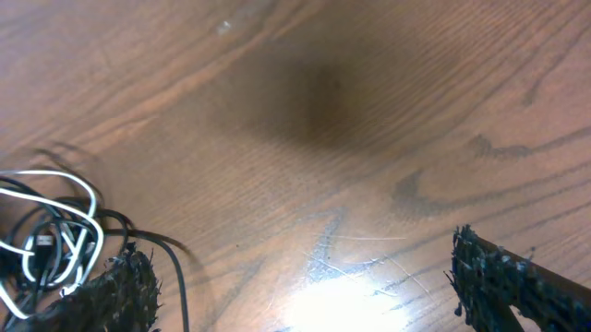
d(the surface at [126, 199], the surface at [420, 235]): 28.4cm
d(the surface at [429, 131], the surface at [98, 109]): 34.1cm
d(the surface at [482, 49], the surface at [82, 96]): 40.9cm
